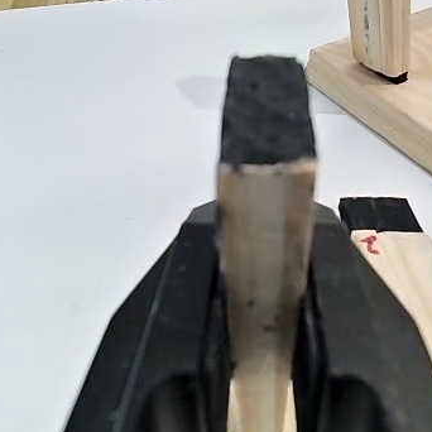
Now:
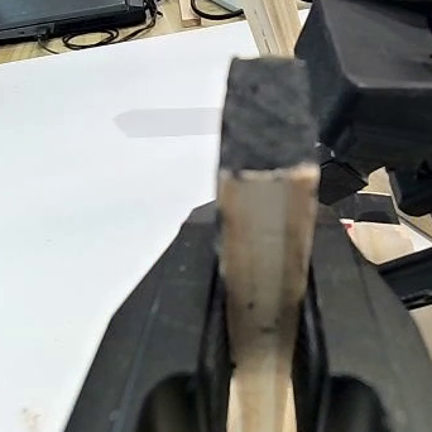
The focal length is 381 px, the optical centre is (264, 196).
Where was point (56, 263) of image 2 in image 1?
[137, 246]
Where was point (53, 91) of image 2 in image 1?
[103, 45]
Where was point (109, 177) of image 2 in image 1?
[179, 152]
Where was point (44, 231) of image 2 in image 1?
[119, 209]
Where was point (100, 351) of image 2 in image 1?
on the gripper
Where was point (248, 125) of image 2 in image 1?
on the gripper
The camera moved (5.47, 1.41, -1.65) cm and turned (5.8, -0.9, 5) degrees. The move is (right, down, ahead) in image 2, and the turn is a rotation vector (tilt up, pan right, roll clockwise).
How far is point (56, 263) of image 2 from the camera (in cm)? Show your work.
In image 1: (137, 246)
Lens distortion: small
Without the rotation = (137, 246) rotated by (-5.8, 0.9, -5) degrees = (148, 296)
Parallax in x = 148 - 56 = 92 px
Pixels from centre = 148 - 264 = -116 px
Depth = (focal length * move right - pixels from centre * move ahead) / parallax = (381 * 5.47 - (-116) * (-1.65)) / 92 = (2084.07 - 191.4) / 92 = 1892.67 / 92 = 20.6 cm
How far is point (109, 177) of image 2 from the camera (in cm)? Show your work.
In image 1: (179, 152)
Lens distortion: small
Without the rotation = (179, 152) rotated by (-5.8, 0.9, -5) degrees = (184, 198)
Parallax in x = 184 - 109 = 75 px
Pixels from centre = 184 - 264 = -80 px
Depth = (focal length * move right - pixels from centre * move ahead) / parallax = (381 * 5.47 - (-80) * (-1.65)) / 75 = (2084.07 - 132) / 75 = 1952.07 / 75 = 26.0 cm
